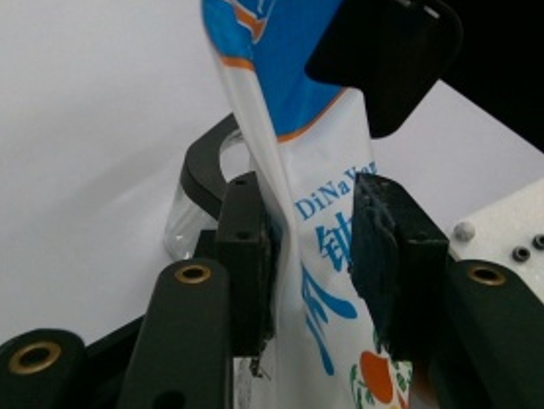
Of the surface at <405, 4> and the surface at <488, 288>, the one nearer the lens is the surface at <488, 288>.
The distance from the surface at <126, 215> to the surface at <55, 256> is five centimetres.
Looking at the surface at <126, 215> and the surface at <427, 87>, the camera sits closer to the surface at <427, 87>.
